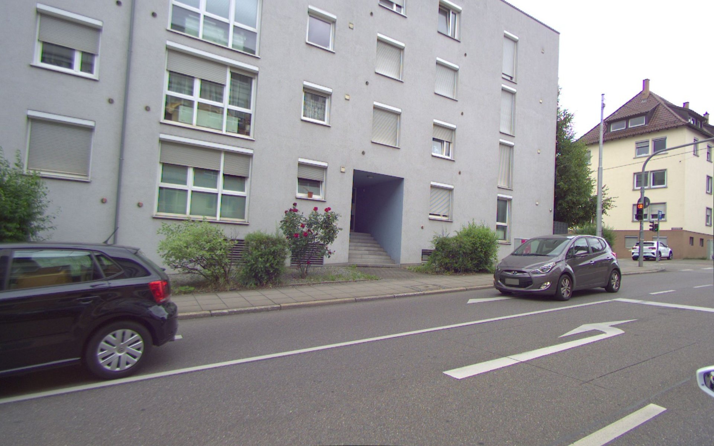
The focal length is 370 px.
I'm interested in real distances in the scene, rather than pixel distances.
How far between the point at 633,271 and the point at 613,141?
26782 millimetres

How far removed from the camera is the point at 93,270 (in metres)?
4.10

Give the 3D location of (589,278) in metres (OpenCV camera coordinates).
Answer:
(6.08, 1.34, 9.69)

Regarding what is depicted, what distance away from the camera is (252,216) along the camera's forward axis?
40.5ft

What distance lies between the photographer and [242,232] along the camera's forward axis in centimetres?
1217

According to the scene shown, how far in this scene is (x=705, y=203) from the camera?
3455 centimetres

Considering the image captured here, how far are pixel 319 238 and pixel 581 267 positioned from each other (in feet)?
27.2

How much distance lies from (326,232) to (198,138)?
492 centimetres

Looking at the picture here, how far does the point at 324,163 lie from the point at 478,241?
21.3 feet

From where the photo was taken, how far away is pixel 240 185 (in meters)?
12.3

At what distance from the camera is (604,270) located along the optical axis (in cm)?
1024

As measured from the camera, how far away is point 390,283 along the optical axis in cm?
1066

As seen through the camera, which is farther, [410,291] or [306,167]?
[306,167]

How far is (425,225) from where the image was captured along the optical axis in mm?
16238

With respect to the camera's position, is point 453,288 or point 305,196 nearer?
point 453,288

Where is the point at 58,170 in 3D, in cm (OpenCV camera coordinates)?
(-812, -143, 989)

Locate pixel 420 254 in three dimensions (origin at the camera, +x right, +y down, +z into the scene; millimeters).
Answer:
(2725, 1219, 16481)

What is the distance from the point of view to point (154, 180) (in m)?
11.0

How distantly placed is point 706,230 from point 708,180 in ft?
15.5

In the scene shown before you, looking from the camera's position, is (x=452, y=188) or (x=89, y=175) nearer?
(x=89, y=175)

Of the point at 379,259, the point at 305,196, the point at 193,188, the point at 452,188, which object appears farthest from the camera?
the point at 452,188

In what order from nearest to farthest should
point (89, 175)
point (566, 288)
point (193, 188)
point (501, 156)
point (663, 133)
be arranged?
point (566, 288)
point (89, 175)
point (193, 188)
point (501, 156)
point (663, 133)

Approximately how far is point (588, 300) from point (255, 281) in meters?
8.16
